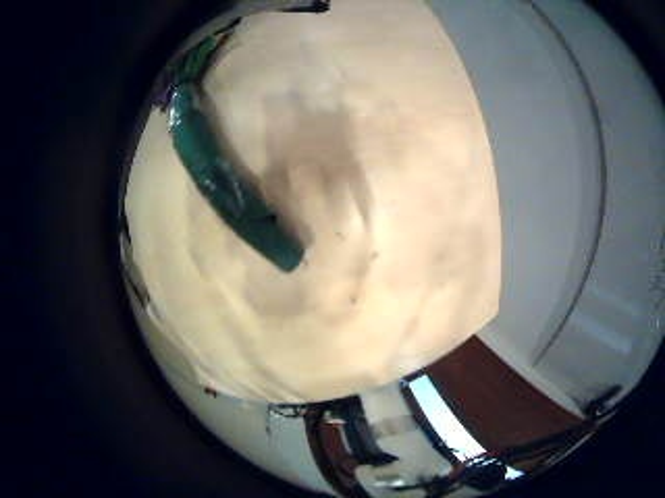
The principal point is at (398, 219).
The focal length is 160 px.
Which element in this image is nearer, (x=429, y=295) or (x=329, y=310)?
(x=329, y=310)

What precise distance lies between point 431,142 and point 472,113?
0.09m

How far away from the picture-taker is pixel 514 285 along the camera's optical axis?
25.1 centimetres

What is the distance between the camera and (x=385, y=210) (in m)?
0.16

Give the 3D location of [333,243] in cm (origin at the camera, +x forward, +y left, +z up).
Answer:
(14.5, 6.5, -2.4)

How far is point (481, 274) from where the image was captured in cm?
24.0

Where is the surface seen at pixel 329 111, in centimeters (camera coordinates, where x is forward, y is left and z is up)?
(11.9, 6.6, 10.1)

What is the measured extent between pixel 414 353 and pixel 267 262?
27.5 centimetres

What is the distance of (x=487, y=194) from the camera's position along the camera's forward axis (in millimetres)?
210

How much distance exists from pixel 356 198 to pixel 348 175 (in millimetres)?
23

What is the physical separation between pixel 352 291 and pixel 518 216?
0.26 m

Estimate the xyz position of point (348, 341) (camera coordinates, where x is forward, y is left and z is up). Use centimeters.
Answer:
(17.2, 7.0, -16.7)

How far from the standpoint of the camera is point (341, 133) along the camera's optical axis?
0.13m

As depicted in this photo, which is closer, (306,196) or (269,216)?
(269,216)

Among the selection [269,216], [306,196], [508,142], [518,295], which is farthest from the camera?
[518,295]

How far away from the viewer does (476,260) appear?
0.23 m

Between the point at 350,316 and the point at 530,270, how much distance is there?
0.953ft

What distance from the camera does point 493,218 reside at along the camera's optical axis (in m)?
0.23

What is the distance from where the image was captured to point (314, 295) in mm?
146

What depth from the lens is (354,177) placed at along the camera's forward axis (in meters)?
0.14

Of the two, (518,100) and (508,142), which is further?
(508,142)

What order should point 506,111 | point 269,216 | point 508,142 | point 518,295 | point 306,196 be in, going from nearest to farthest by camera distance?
point 269,216
point 306,196
point 506,111
point 508,142
point 518,295

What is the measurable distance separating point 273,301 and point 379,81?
26.5 centimetres
